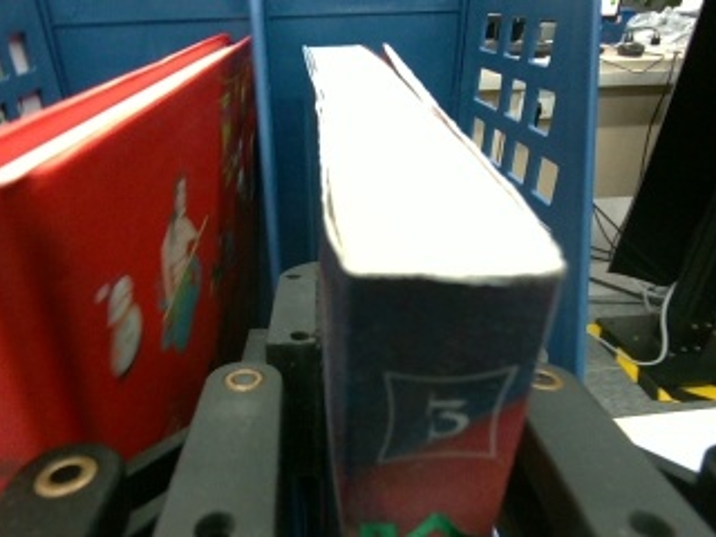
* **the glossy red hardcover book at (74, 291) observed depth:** 1.9 in
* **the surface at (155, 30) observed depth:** 7.2 in
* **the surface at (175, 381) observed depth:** 3.2 in
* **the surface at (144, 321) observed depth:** 2.8 in
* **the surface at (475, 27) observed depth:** 7.4 in
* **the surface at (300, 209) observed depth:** 8.9 in
